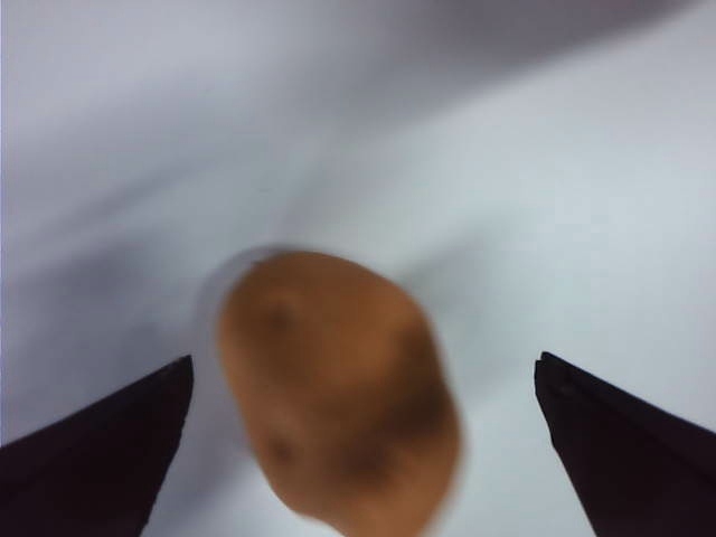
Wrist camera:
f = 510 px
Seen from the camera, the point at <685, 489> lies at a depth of 6 cm.
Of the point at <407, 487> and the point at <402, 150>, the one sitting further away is the point at <402, 150>.
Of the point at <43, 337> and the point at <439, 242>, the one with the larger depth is the point at <439, 242>.
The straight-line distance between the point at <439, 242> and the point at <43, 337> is 14 cm.
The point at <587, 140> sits 22 cm from the camera.
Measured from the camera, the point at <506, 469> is 20 cm away.
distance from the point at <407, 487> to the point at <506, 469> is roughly 7 cm
